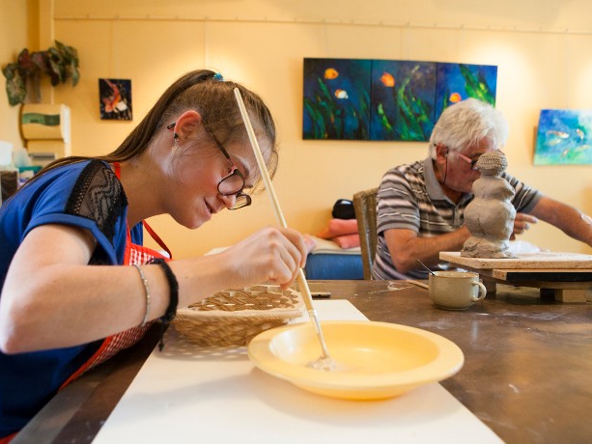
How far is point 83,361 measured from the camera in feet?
2.45

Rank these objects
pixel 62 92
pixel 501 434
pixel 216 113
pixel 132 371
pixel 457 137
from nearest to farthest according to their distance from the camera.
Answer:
pixel 501 434, pixel 132 371, pixel 216 113, pixel 457 137, pixel 62 92

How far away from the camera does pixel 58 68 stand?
3766 mm

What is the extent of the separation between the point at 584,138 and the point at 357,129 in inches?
85.2

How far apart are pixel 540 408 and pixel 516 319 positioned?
527 millimetres

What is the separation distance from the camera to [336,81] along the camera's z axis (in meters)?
4.10

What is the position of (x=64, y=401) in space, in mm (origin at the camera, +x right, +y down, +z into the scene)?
(-310, 240, 612)

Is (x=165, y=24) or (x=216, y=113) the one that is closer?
(x=216, y=113)

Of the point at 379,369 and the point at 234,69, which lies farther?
the point at 234,69

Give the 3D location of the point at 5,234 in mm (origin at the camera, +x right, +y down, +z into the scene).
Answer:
(-501, 21, 786)

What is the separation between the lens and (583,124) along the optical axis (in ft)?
14.4

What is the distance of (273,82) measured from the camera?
4168 millimetres

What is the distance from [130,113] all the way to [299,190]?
1659 mm

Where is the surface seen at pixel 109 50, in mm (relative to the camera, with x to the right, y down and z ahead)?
(-1644, -1512, 4047)

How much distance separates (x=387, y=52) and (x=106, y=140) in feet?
8.67

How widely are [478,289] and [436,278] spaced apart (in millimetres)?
128

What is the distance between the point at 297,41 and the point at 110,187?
3.72 m

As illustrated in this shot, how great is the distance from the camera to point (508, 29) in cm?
432

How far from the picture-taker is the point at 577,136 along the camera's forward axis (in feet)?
14.4

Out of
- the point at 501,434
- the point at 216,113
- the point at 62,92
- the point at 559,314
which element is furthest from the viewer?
the point at 62,92

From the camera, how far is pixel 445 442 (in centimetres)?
51

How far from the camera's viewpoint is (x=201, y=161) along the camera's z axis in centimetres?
96

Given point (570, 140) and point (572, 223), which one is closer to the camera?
point (572, 223)
